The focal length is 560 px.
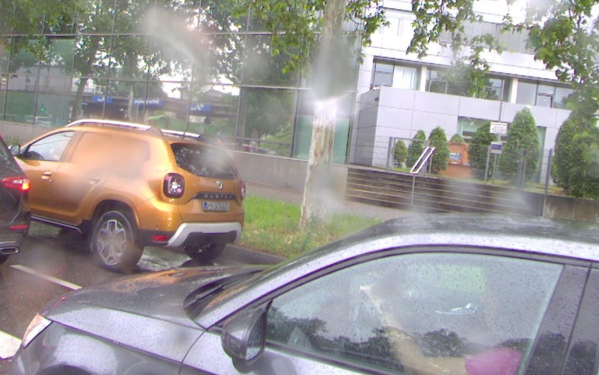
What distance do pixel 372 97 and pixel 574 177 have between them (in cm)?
2450

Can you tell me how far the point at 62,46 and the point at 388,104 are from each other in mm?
21174

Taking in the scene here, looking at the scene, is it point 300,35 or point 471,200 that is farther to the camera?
point 471,200

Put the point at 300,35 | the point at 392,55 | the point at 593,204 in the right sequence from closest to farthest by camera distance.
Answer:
1. the point at 300,35
2. the point at 593,204
3. the point at 392,55

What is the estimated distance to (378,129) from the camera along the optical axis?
1481 inches

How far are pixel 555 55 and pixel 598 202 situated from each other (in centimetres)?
875

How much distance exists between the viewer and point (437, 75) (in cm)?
4574

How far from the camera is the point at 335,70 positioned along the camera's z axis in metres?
9.75

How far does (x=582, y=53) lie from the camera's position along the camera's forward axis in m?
8.59

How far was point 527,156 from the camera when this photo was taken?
20.0m

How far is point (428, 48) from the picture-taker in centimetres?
1227

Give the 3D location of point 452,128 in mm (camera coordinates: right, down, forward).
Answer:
(10298, -3843, 38110)

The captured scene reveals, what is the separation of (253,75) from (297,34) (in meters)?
17.0

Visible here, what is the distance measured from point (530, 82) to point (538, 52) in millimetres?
41547

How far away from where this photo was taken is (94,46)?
36.7 meters

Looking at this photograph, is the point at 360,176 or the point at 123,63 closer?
the point at 360,176

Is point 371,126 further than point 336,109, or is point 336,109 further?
point 371,126

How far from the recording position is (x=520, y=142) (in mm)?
20110

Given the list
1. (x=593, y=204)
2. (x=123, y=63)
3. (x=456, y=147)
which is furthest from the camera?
(x=123, y=63)

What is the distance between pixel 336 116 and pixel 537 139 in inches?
504

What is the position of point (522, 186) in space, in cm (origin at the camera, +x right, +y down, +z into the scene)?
(731, -3, 1871)

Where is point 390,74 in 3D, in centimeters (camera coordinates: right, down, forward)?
(725, -867, 4482)

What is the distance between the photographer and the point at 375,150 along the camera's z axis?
37.7m
